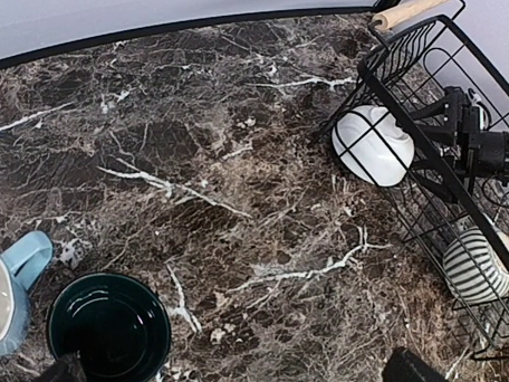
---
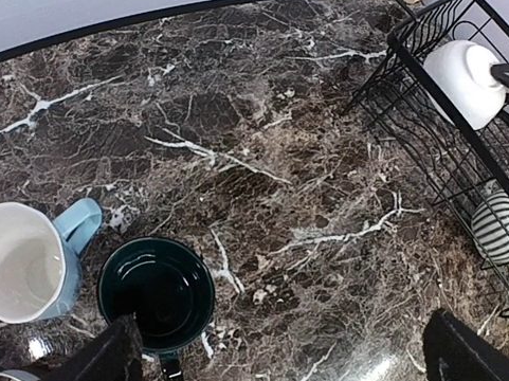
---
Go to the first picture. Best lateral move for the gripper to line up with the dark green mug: left.
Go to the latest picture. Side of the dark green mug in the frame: left.
